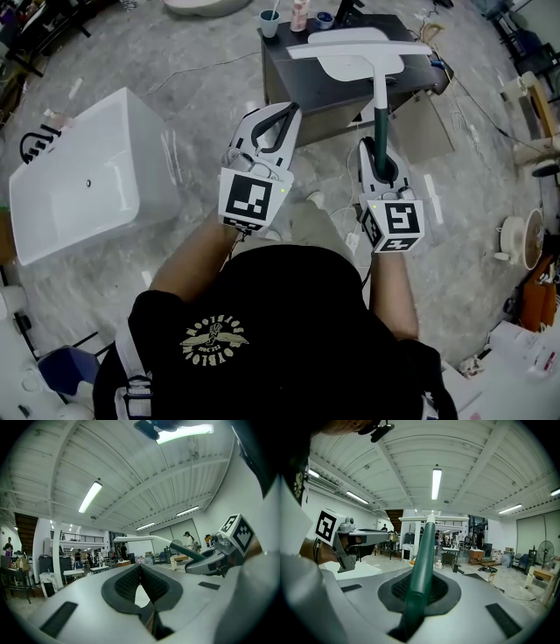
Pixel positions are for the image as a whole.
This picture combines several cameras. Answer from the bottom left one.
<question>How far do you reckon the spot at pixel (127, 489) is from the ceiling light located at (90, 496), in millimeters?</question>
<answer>About 966mm, straight-line.</answer>
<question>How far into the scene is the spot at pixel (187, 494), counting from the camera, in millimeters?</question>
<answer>I'd say 2144mm.</answer>
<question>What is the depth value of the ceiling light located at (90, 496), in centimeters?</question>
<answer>About 121.8cm from the camera.</answer>
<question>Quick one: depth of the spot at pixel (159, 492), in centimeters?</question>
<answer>Its depth is about 197.7cm.</answer>
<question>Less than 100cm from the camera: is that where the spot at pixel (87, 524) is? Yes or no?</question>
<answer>no</answer>
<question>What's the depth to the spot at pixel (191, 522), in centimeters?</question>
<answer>Roughly 401.7cm from the viewpoint.</answer>
